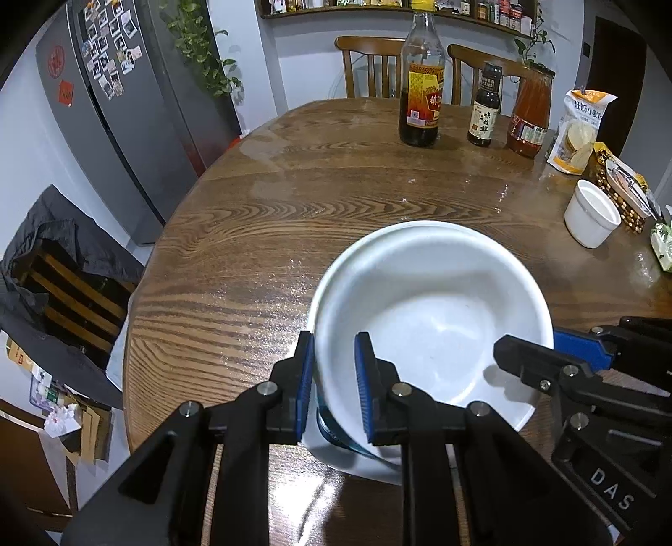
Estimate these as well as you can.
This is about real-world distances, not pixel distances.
What's the length of the vector from pixel (537, 197) to pixel (280, 335)? Answer: I'd say 38.7 cm.
Using depth, how far is pixel (132, 218) from pixel (399, 341)? Answer: The distance is about 170.0 cm.
Taking 200 cm as the threshold, is pixel (132, 218) beyond it from the camera? Yes or no? Answer: No.
